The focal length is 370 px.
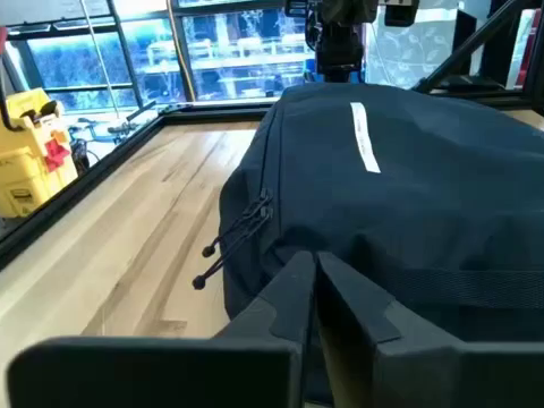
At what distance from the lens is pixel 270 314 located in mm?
67

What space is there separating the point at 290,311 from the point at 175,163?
0.57 metres

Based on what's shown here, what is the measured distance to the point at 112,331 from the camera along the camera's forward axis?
317 mm

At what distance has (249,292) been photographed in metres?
0.22

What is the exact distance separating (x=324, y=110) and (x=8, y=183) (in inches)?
85.09

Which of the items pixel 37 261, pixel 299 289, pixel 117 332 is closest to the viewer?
pixel 299 289

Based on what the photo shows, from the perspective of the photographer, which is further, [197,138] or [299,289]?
[197,138]

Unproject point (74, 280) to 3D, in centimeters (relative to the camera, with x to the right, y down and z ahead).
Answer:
(-20.4, 7.9, 38.0)

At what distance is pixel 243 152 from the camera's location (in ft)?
2.06

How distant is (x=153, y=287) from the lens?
359 mm

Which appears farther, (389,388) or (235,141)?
(235,141)

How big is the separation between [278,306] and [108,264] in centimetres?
37.4

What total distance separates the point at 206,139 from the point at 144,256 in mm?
339

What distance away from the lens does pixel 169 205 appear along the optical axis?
491 millimetres

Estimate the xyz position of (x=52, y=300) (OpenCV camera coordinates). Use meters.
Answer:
(-0.212, 0.094, 0.356)

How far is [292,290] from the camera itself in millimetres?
77

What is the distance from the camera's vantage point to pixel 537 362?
0.109 feet
